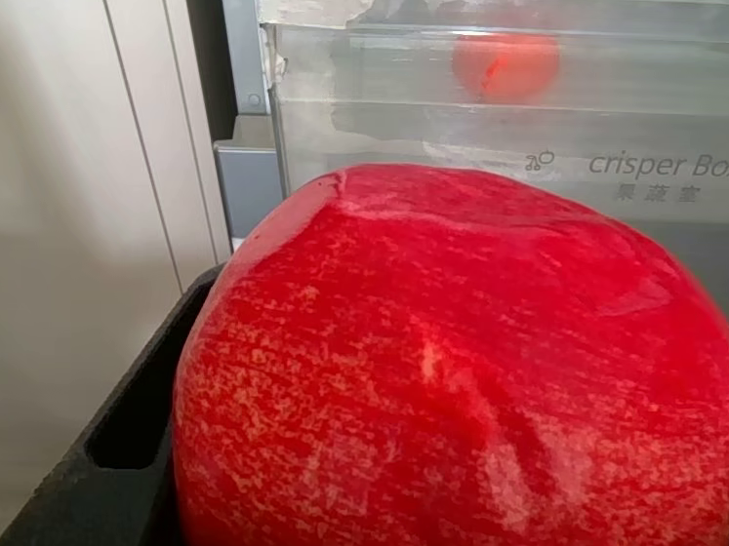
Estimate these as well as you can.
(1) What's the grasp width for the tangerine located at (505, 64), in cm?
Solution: approx. 3.5 cm
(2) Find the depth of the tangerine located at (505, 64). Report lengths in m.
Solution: approx. 0.327 m
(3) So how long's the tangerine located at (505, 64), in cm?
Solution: approx. 5.5 cm
